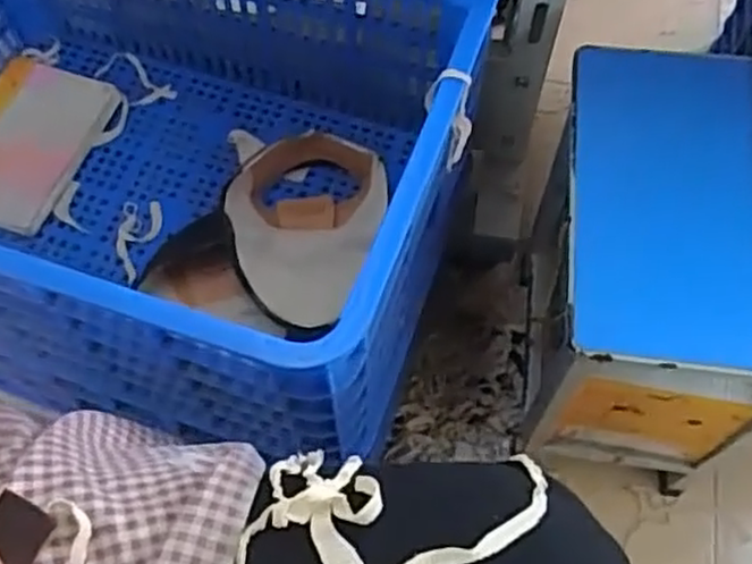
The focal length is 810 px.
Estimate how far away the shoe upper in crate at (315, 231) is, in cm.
84.1
